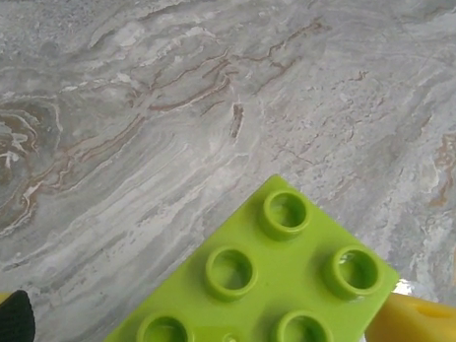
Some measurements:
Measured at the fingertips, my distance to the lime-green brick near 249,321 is 1 in.
